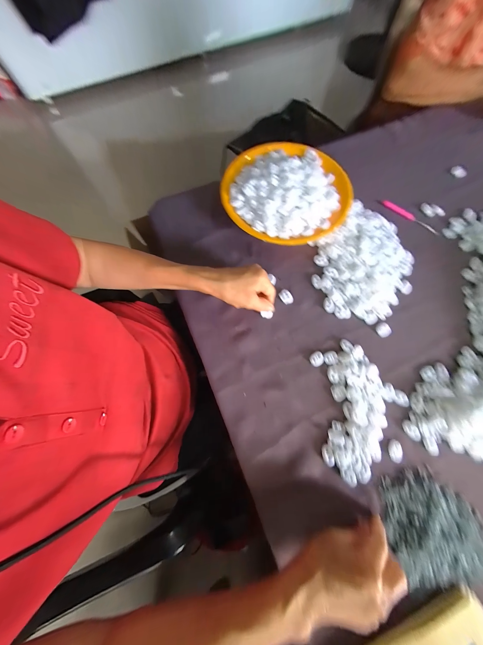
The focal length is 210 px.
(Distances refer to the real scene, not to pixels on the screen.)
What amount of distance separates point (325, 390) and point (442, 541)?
21.4 centimetres

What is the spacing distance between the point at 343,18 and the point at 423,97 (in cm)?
203.9

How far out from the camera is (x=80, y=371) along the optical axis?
0.22m

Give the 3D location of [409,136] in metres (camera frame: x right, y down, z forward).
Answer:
(0.374, -0.414, 0.462)

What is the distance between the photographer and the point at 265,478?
0.29 meters

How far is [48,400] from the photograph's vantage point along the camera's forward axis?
0.18m

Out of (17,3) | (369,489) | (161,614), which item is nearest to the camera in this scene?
(161,614)

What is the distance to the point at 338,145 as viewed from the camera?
505 millimetres

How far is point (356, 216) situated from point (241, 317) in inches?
12.18

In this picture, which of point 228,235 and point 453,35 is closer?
point 228,235

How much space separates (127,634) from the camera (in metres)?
0.21

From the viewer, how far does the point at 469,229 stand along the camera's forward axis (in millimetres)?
407

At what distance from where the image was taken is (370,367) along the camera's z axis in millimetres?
328

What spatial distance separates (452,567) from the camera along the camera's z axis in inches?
10.13

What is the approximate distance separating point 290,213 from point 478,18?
662mm

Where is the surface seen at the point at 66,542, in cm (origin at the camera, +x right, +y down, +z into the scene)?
(-16.1, 20.2, 19.1)

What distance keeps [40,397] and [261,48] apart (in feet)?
8.62

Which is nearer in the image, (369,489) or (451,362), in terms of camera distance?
(369,489)

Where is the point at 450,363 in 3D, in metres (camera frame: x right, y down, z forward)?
(0.341, 0.067, 0.338)

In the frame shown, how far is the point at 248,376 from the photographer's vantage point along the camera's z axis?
1.095 ft

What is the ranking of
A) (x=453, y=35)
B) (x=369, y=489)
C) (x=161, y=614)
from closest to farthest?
1. (x=161, y=614)
2. (x=369, y=489)
3. (x=453, y=35)

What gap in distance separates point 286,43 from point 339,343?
2567 millimetres

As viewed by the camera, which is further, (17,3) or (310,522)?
(17,3)
